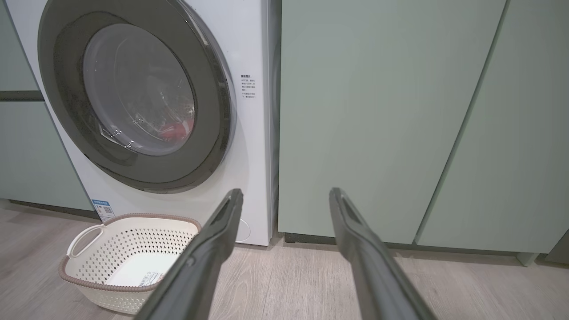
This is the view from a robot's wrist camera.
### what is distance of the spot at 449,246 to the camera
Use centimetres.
In this image, the depth of the spot at 449,246 is roughly 67.7 cm.

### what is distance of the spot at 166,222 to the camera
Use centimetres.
In this image, the depth of the spot at 166,222 is roughly 67.5 cm.

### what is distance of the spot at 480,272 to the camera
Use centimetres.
In this image, the depth of the spot at 480,272 is roughly 70.1 cm.

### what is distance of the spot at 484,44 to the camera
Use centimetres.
In this image, the depth of the spot at 484,44 is roughly 41.5 cm.

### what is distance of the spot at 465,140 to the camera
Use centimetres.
In this image, the depth of the spot at 465,140 is roughly 51.4 cm.

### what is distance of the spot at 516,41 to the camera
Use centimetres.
In this image, the depth of the spot at 516,41 is roughly 40.4 cm.

